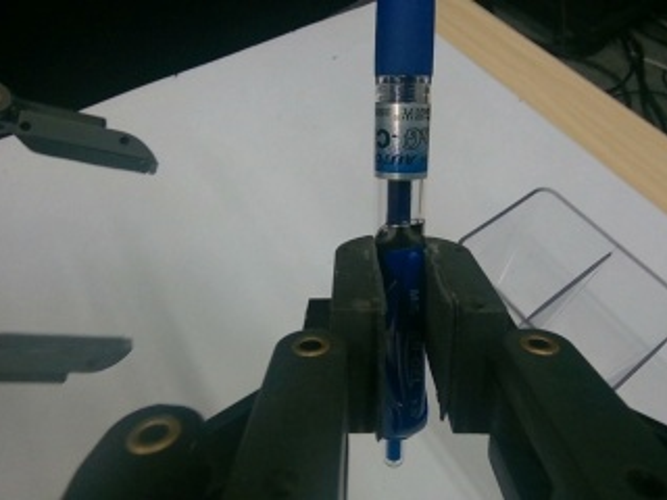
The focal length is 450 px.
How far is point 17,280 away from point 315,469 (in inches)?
13.36

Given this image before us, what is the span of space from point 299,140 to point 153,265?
0.150m

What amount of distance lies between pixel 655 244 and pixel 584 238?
5.0 cm

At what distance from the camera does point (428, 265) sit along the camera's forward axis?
94 millimetres

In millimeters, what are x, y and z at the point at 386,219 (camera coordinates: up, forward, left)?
(7, 97, -12)

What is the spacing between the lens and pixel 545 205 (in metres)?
0.330

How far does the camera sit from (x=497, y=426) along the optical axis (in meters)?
0.074

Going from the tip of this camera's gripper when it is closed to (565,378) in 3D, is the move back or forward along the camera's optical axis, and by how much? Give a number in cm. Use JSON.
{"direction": "back", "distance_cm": 5.0}

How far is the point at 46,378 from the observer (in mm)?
150

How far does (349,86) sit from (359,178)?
0.110 m

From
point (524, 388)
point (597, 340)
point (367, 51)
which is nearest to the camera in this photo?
point (524, 388)

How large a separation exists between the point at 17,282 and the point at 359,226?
0.767ft

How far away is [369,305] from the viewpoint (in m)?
0.077

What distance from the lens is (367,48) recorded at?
1.443 ft

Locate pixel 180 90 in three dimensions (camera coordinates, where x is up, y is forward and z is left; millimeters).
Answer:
(144, 415, 137)

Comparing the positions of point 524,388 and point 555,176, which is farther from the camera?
point 555,176

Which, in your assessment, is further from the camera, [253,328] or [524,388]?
[253,328]

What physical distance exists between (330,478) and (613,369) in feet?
0.910

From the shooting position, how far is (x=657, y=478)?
0.045 meters

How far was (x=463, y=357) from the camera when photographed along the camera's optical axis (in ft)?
0.250

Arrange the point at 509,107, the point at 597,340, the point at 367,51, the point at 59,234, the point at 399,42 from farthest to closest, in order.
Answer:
the point at 367,51
the point at 509,107
the point at 59,234
the point at 597,340
the point at 399,42

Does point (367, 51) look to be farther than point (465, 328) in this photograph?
Yes

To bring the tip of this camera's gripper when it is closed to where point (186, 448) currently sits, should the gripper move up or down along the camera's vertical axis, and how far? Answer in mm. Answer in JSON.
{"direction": "down", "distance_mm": 18}

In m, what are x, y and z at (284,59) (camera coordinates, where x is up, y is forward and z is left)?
(0.183, 0.436, 0.046)

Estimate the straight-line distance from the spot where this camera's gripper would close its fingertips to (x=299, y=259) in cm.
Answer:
20.6

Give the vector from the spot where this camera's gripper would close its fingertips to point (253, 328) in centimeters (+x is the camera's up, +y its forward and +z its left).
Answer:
(-4.3, 17.7, 6.5)

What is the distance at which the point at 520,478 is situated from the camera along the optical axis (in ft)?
0.208
